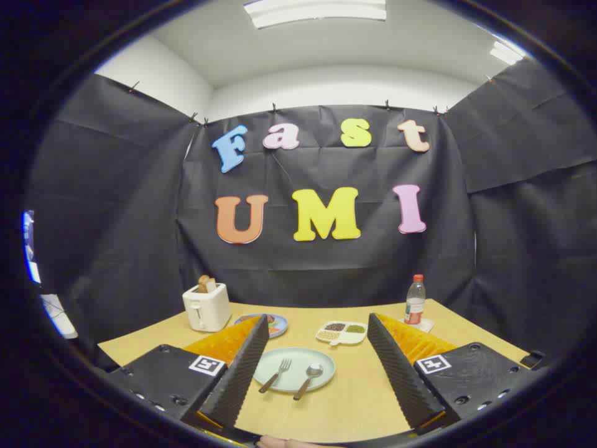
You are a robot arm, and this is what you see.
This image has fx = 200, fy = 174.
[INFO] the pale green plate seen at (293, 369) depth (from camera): 0.371 meters
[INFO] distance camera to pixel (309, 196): 1.079 meters
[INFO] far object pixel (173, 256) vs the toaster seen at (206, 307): pixel (173, 256)
